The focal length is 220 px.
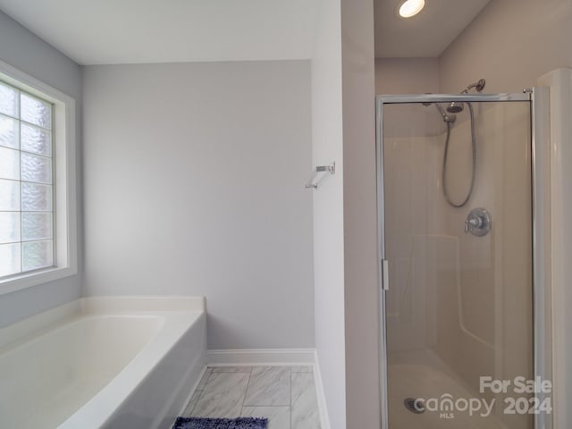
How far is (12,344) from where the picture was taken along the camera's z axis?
1.29 m

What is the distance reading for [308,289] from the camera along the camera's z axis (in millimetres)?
1699

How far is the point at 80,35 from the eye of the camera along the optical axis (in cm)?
147

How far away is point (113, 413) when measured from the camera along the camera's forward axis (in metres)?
0.83

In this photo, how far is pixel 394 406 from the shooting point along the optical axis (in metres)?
0.95

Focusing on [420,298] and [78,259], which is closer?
[420,298]

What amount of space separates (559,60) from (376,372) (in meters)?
1.51

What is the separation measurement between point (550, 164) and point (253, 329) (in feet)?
6.39

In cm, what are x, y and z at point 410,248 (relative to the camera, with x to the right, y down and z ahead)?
(58, 16, 102)

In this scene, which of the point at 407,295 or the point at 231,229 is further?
the point at 231,229

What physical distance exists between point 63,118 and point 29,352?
1.57m

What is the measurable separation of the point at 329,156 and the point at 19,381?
82.4 inches

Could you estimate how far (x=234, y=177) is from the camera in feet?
5.59

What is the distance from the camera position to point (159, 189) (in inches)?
67.3

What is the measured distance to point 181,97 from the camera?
1.70 m

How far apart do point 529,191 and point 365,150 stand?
84cm

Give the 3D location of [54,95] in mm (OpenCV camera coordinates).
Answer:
(-1633, -840, 1538)

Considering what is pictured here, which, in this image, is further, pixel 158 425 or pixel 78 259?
pixel 78 259

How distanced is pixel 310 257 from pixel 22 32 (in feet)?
7.86

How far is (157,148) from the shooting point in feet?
5.60

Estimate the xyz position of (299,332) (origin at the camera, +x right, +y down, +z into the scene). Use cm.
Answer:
(11, 92, 170)
